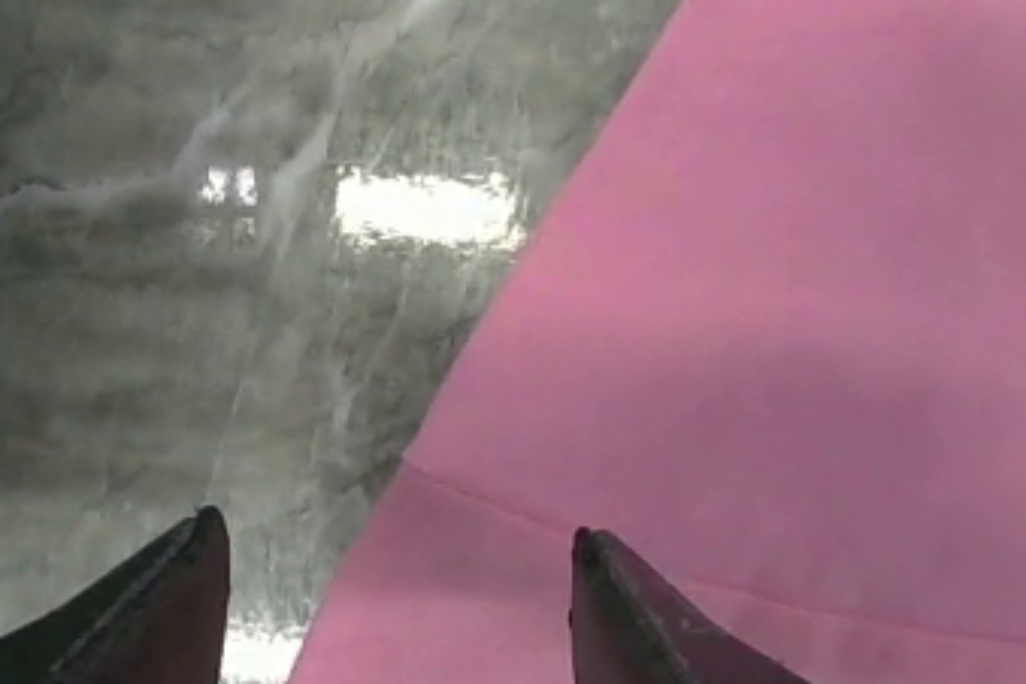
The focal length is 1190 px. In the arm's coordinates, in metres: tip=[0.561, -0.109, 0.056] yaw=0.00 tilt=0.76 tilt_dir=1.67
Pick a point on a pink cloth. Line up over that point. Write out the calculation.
Pink cloth: at (963, 310)
Spot straight below the gripper: (431, 493)
Offset right in the image ≈ 0.078 m
Offset up in the image ≈ 0.030 m
Image right, in the arm's axes = (cos(yaw), sin(yaw)) = (cos(0.00), sin(0.00)) = (1.000, 0.000)
Image up, in the arm's axes = (-sin(yaw), cos(yaw)) = (0.000, 1.000)
Move = offset right × image right + offset up × image up = 0.078 × (1.000, 0.000) + 0.030 × (0.000, 1.000) = (0.078, 0.030) m
Goal = tip + move = (0.561, -0.109) + (0.078, 0.030) = (0.639, -0.079) m
Distance to move = √(0.078² + 0.030²) = 0.084 m
Lined up already (within 0.02 m)? 0.084 ≥ 0.02, so no
